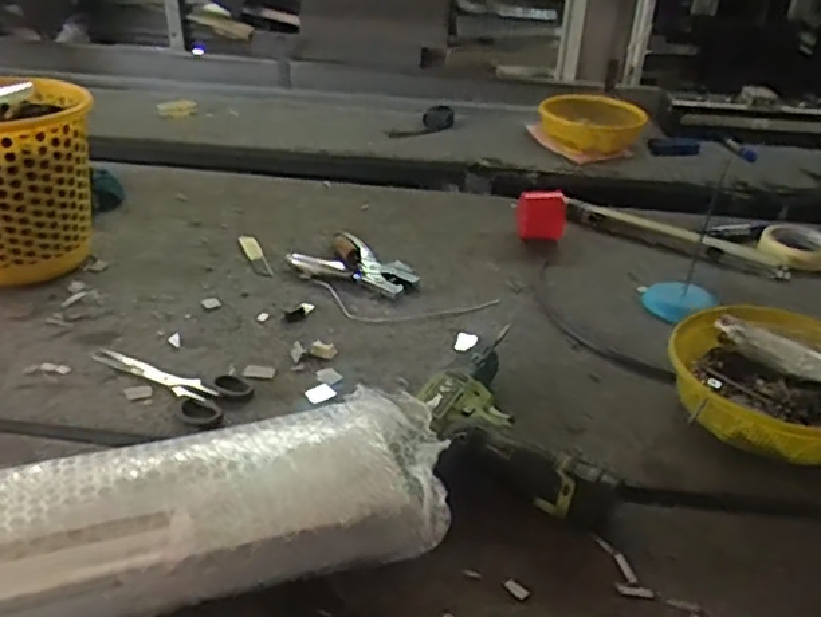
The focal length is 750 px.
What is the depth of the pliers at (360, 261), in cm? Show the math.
Edge pixels: (288, 253), (418, 284)
Physical size across the view ≈ 16.1 cm
Size in the image = √((418 − 288)² + (284 − 253)²) = 134 px
Depth = focal length × physical size ÷ size in the image = 750 × 16.1 ÷ 134 = 90.1 cm
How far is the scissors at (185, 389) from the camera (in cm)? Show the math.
Edge pixels: (92, 357), (253, 391)
Physical size across the view ≈ 15.8 cm
Size in the image = √((253 − 92)² + (391 − 357)²) = 165 px
Depth = focal length × physical size ÷ size in the image = 750 × 15.8 ÷ 165 = 71.8 cm
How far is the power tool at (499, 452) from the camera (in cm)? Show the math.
Edge pixels: (455, 337), (595, 529)
Physical size across the view ≈ 21.1 cm
Size in the image = √((595 − 455)² + (529 − 337)²) = 238 px
Depth = focal length × physical size ÷ size in the image = 750 × 21.1 ÷ 238 = 66.5 cm
